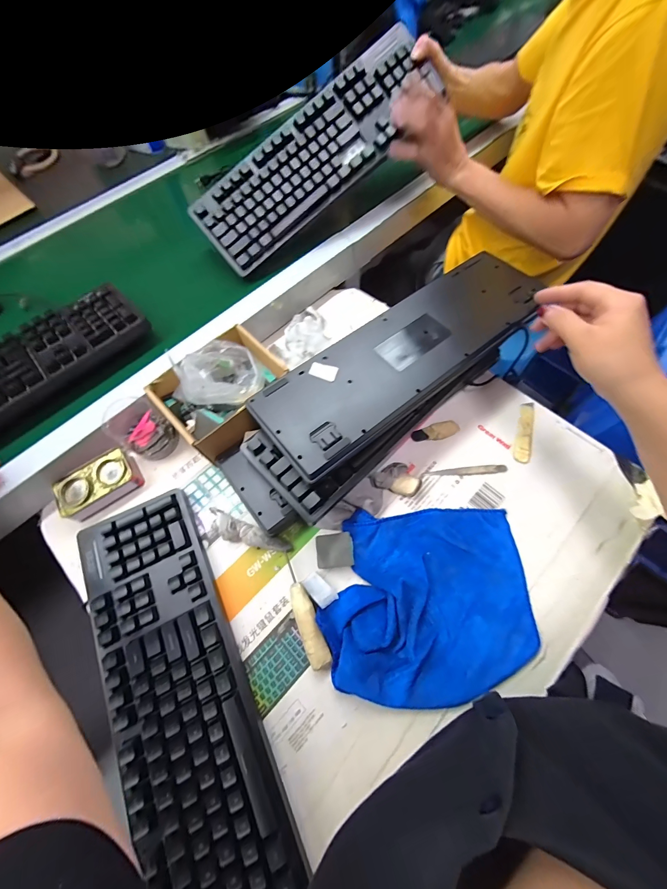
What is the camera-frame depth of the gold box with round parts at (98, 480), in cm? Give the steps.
Edges: (57, 509), (135, 462)
Physical size parallel to the image plane ≈ 12.7 cm
Apparent size = √((135 − 57)² + (509 − 462)²) = 91 px
Focal length ≈ 320 px
Depth = focal length × physical size / apparent size = 320 × 12.7 / 91 = 44.7 cm
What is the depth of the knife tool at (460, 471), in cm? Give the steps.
Edges: (423, 474), (507, 467)
Physical size parallel to the image plane ≈ 11.8 cm
Apparent size = √((507 − 423)² + (474 − 467)²) = 84 px
Depth = focal length × physical size / apparent size = 320 × 11.8 / 84 = 45.0 cm
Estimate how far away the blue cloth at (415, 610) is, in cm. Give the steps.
Edges: (316, 617), (535, 618)
Physical size parallel to the image plane ≈ 25.6 cm
Apparent size = √((535 − 316)² + (618 − 617)²) = 219 px
Depth = focal length × physical size / apparent size = 320 × 25.6 / 219 = 37.4 cm
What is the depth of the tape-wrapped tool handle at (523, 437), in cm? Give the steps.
Edges: (525, 403), (520, 463)
Physical size parallel to the image plane ≈ 8.9 cm
Apparent size = √((525 − 520)² + (463 − 403)²) = 60 px
Depth = focal length × physical size / apparent size = 320 × 8.9 / 60 = 47.5 cm
